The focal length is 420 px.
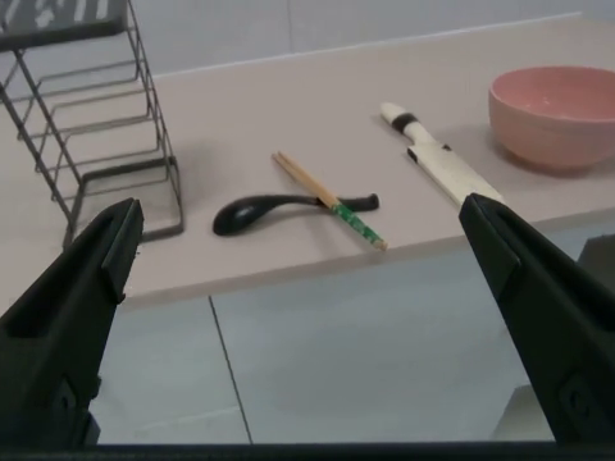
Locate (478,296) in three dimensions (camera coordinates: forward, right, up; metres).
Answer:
(0.466, 0.184, -0.072)

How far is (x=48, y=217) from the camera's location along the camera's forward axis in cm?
44.4

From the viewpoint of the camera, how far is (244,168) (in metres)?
0.500

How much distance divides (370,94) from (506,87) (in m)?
0.214

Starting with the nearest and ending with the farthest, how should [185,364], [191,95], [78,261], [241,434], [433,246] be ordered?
[78,261]
[433,246]
[185,364]
[241,434]
[191,95]

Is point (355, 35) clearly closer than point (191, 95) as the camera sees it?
No

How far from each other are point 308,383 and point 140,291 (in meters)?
0.248

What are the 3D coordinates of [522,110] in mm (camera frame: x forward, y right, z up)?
(418, 205, 115)

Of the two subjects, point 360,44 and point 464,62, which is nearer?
point 464,62

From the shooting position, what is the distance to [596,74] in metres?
0.484

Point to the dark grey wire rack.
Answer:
(76, 115)

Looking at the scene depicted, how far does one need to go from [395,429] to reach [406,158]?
403mm

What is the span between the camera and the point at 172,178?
1.582 ft

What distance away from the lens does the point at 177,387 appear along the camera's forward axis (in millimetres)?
459

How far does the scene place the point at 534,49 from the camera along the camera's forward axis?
0.783 m

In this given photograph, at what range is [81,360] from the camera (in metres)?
0.083

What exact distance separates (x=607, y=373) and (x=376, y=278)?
0.335m

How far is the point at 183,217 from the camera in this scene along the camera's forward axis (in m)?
0.428
